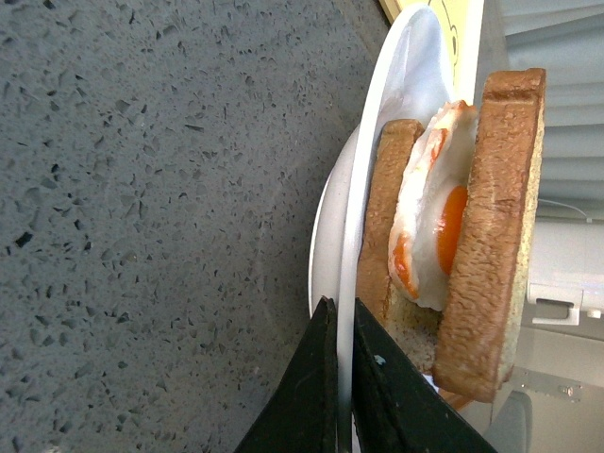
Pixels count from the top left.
Query: What's the depth of the spot at pixel <223, 419> in this frame?
Result: ~12.0 cm
Query: What's the depth of the spot at pixel <89, 19> in this frame?
Result: ~8.1 cm
Query: What's the depth of the spot at pixel <81, 396> in this frame?
Result: ~8.3 cm
Query: What's the depth of the spot at pixel <192, 33> in this frame?
Result: ~10.3 cm
Query: What's the depth of the spot at pixel <462, 67> in this frame?
Result: ~34.3 cm
